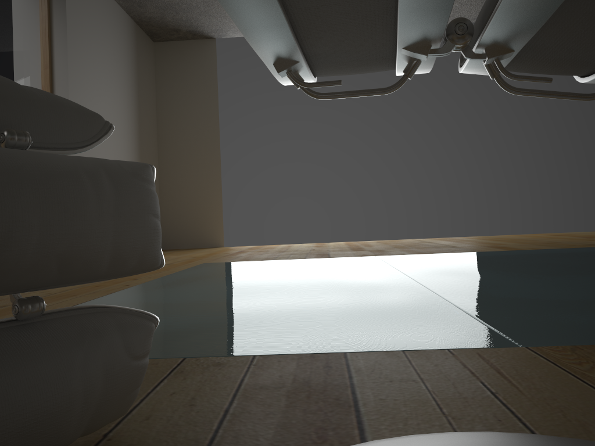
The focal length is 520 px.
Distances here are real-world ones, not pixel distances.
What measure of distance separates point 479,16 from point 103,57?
475 centimetres

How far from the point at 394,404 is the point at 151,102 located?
18.9 ft

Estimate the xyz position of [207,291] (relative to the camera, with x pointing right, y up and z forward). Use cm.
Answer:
(-32, -30, 183)

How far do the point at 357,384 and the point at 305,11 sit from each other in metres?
0.54

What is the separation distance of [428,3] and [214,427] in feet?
1.60

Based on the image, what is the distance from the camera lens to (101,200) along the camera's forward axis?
0.47 metres

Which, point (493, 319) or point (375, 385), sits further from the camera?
point (493, 319)

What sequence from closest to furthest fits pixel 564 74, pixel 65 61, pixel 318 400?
pixel 564 74
pixel 318 400
pixel 65 61

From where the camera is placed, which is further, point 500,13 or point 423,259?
point 423,259

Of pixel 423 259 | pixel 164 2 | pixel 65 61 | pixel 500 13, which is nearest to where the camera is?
pixel 500 13

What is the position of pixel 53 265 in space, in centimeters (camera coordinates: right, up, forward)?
(-21, -5, 44)

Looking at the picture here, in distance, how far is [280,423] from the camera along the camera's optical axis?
579 millimetres

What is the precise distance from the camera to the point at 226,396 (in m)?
0.68

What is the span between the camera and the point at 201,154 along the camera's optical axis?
6.01 meters

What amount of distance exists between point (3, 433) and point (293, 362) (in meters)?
0.49

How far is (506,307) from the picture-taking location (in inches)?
48.8

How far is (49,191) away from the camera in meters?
0.42

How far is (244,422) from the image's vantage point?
0.59 meters

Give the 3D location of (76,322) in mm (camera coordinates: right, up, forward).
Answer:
(-221, -115, 515)

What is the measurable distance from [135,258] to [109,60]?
4.72m

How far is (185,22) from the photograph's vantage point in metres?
5.54

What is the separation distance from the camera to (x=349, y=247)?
4.64 m

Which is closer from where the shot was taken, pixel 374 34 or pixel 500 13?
pixel 500 13
